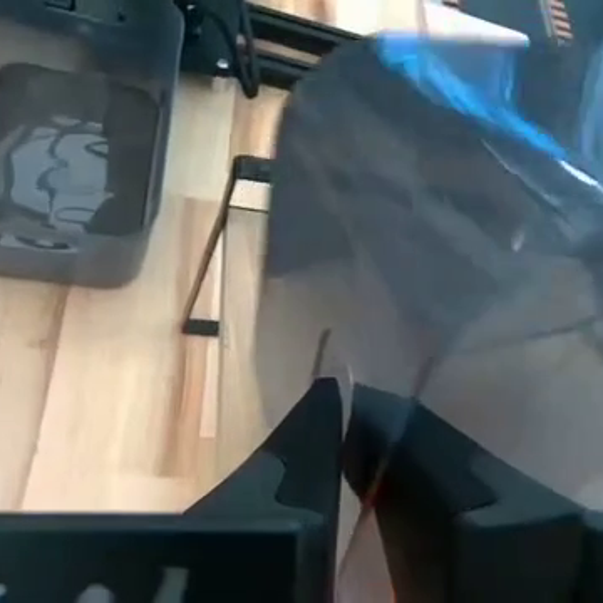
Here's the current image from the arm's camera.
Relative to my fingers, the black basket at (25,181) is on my left.
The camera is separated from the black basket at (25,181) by 0.377 metres.
